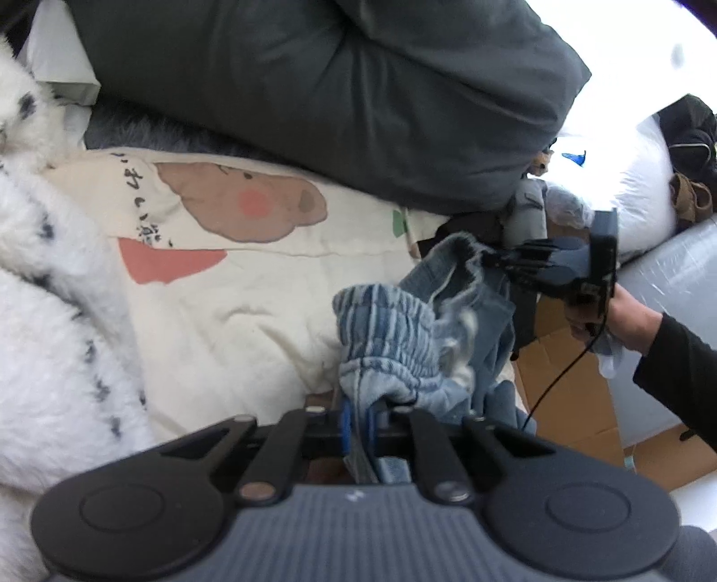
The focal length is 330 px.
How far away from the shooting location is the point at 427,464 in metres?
0.069

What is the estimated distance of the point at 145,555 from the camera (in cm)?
3.5

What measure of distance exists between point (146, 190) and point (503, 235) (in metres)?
0.552

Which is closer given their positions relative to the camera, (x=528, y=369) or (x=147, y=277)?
(x=147, y=277)

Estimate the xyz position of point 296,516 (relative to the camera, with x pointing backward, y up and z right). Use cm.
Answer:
(-5.3, -3.9, -1.1)

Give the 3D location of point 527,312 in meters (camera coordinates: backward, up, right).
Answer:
(-0.542, -0.005, 0.314)

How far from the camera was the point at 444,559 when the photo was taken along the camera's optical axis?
41 millimetres

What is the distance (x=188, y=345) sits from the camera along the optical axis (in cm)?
19.9

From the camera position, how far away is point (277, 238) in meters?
0.306

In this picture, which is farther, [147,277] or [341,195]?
[341,195]

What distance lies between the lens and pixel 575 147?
58.5cm

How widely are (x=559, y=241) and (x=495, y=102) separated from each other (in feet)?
0.686

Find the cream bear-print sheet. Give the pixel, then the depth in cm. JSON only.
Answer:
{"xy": [224, 291], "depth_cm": 24.2}

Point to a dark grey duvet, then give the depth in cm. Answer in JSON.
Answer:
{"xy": [336, 90], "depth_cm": 29.9}

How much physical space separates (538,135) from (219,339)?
0.547 m

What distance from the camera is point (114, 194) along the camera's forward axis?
18.3 cm

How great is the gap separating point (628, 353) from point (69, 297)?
0.952 meters

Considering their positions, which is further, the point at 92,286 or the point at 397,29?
the point at 397,29

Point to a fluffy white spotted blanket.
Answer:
(45, 314)

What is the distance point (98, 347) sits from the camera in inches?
4.15
